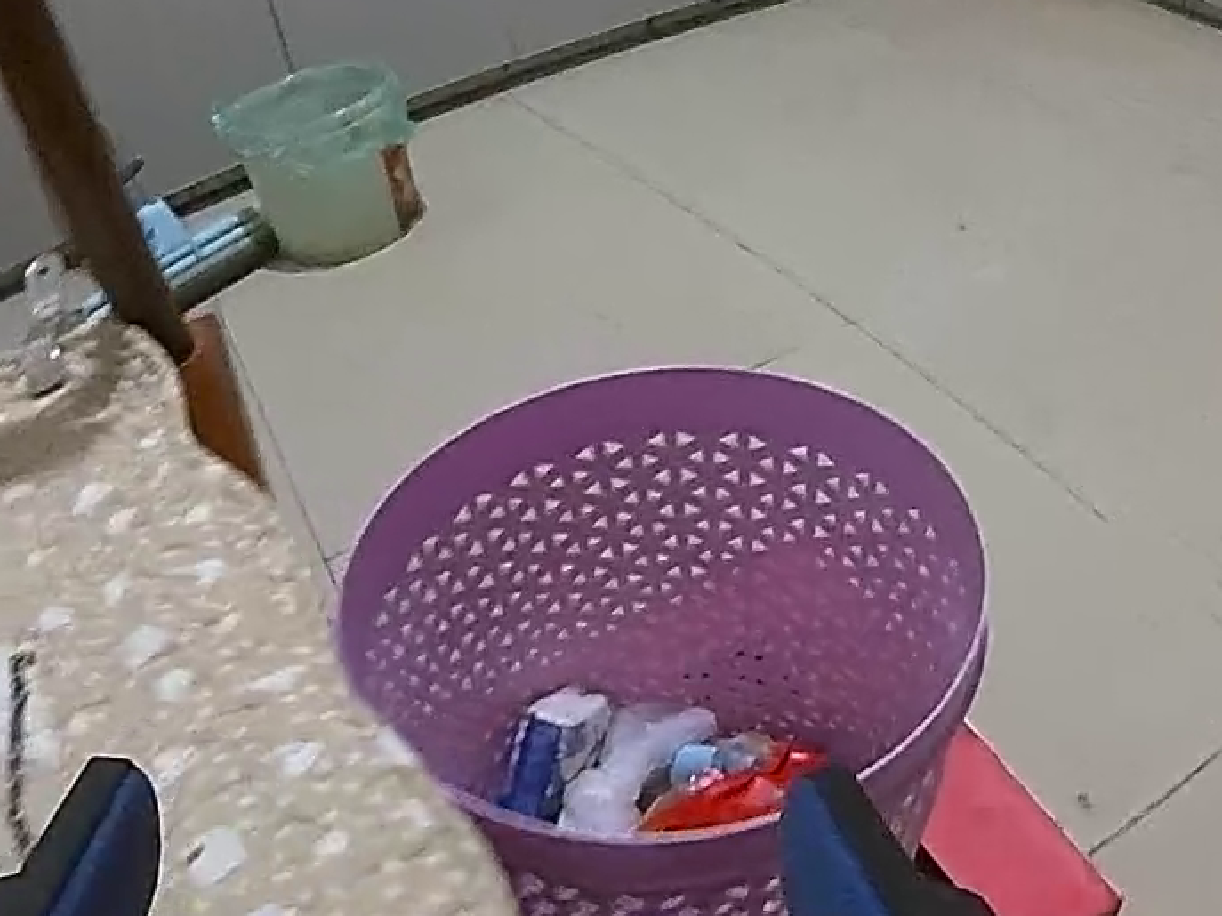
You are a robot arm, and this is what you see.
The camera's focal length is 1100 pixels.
If this image were projected onto a see-through screen, is the green-lined bin at (319, 162) on the left or right for viewers behind the screen?
=> right
Measuring x from the photo's centre, increasing to the left, is the green-lined bin at (319, 162)'s horizontal error positive or negative?
=> positive
